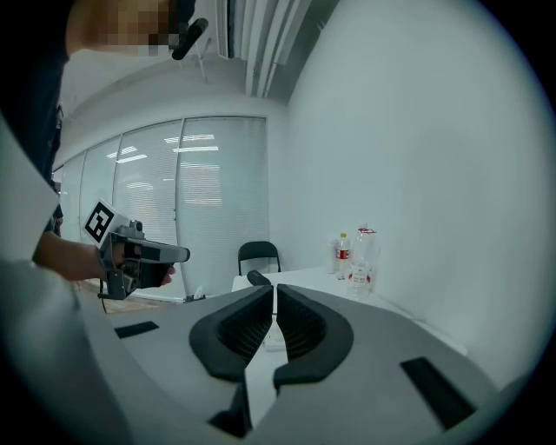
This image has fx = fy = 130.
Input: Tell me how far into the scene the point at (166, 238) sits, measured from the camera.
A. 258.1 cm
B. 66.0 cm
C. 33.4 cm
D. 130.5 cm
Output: D. 130.5 cm
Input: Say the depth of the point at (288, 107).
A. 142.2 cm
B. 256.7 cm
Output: A. 142.2 cm
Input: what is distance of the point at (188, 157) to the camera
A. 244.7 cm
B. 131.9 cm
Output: B. 131.9 cm
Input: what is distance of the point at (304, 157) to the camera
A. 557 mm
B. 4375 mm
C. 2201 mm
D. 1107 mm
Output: D. 1107 mm
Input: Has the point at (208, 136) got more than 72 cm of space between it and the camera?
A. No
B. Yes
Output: B. Yes
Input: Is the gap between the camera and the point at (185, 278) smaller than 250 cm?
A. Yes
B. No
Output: A. Yes
